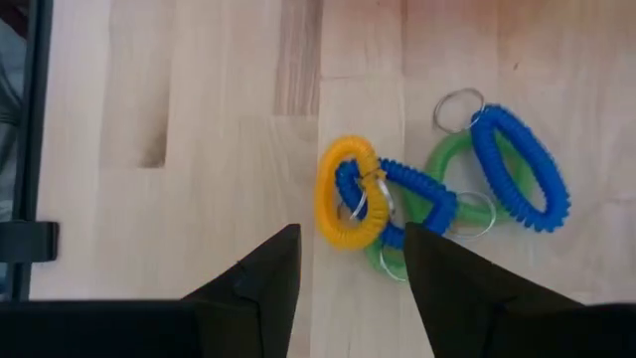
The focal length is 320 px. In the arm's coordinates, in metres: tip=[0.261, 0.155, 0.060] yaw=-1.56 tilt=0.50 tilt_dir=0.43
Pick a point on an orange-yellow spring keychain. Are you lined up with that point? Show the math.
Orange-yellow spring keychain: at (348, 238)
Where the gripper would land: (363, 229)
Gap right in the image ~ -0.008 m
Gap up in the image ~ -0.005 m
Image right, in the arm's axes = (cos(yaw), sin(yaw)) = (cos(-1.56), sin(-1.56)) = (0.011, -1.000)
Image up, in the arm's axes = (-sin(yaw), cos(yaw)) = (1.000, 0.011)
Move = gap right * image right + gap up * image up = -0.008 * (0.011, -1.000) + (-0.005) * (1.000, 0.011) = (-0.005, 0.008) m
New position = tip + move = (0.261, 0.155) + (-0.005, 0.008) = (0.256, 0.163) m
Length of the move = sqrt((-0.005)**2 + 0.008**2) = 0.009 m
Lined up (within 0.02 m)? 0.009 < 0.02, so yes
